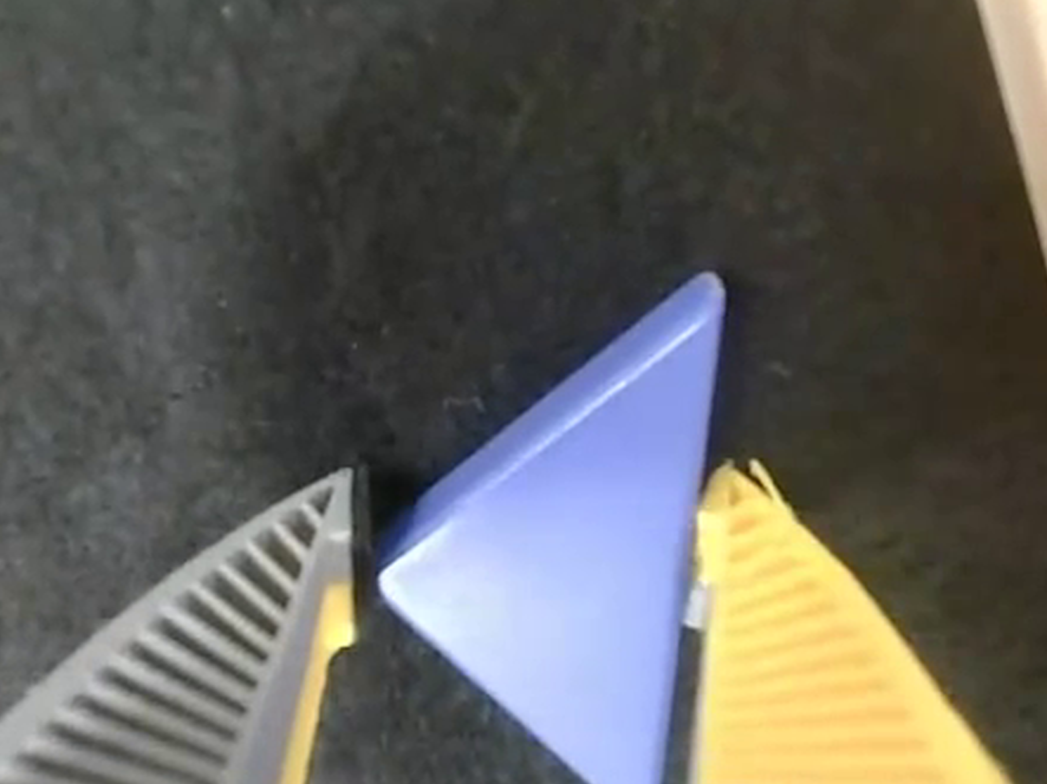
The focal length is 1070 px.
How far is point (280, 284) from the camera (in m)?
0.111
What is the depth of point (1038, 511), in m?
0.119
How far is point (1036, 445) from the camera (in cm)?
11.6
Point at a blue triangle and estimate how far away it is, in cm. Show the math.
Pixel: (537, 565)
Opposite edges: (408, 517), (689, 554)
Size in the image = sqrt((689 - 408)^2 + (554 - 517)^2) = 283 px
Physical size: about 3.0 cm
Distance from the camera = focal length * physical size / size in the image = 1070 * 3.0 / 283 = 11.3 cm
